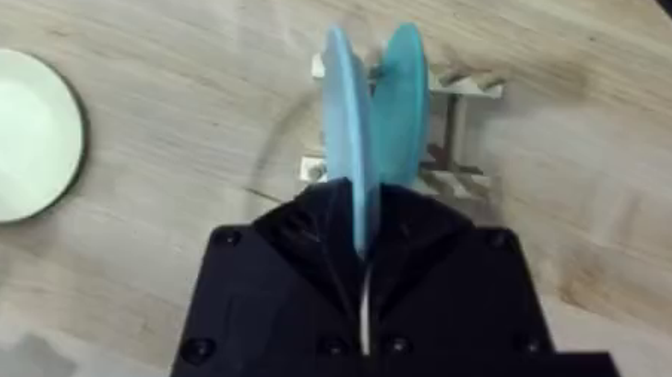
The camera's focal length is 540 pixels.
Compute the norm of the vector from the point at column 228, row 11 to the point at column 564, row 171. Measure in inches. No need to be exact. 10
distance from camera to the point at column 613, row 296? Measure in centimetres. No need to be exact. 38
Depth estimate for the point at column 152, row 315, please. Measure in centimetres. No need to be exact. 38
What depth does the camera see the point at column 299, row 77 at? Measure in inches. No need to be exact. 14
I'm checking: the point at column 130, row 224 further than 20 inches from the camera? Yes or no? no
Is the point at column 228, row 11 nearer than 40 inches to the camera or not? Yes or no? yes
